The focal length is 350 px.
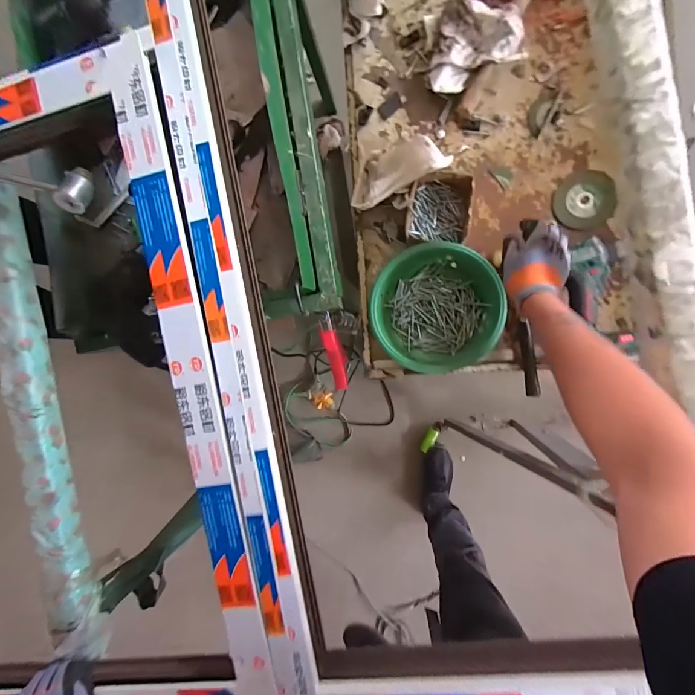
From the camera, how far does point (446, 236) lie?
25.75 inches

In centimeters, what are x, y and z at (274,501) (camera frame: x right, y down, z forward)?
(-9.1, 19.0, 42.9)

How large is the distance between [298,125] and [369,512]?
4.270 feet

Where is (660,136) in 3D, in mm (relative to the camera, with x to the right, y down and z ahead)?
(359, -242, 399)

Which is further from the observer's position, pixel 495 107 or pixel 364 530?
pixel 364 530

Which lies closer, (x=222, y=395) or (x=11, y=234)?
(x=222, y=395)

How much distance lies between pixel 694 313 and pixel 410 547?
124.8 centimetres

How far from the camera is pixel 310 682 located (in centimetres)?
43.2

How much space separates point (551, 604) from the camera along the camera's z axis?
3.117 feet

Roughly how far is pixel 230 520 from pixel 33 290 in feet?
1.712

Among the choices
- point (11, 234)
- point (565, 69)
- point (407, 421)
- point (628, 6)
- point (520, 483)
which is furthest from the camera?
point (407, 421)

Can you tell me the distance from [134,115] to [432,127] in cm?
50.9

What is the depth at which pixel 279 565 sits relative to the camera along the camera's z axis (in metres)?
0.431

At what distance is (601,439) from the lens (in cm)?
35.2

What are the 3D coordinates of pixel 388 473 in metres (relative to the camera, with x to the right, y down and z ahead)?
(0.159, 0.484, 1.335)

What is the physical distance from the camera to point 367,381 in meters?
1.286

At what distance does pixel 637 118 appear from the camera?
40.0 cm

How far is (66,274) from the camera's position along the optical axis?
0.650 metres

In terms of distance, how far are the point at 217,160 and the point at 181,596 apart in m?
1.031

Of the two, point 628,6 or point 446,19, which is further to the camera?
point 446,19

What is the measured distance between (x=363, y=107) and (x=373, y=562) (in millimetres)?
1494

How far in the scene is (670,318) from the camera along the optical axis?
1.339 ft

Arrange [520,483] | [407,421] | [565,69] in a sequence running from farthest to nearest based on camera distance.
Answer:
[407,421] → [520,483] → [565,69]
